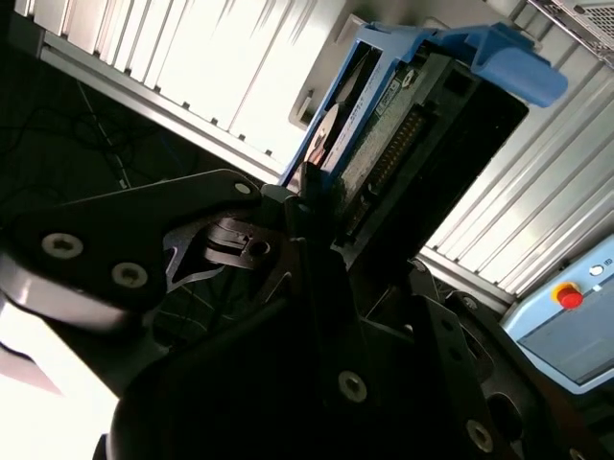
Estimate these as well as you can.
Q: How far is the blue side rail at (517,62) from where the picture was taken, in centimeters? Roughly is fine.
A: 9 cm
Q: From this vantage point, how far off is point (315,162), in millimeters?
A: 184 mm
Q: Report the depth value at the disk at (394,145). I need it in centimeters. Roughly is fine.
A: 11 cm
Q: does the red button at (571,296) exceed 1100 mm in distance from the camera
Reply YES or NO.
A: NO
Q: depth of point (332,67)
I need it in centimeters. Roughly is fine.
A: 44 cm
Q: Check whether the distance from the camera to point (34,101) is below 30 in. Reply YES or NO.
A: NO
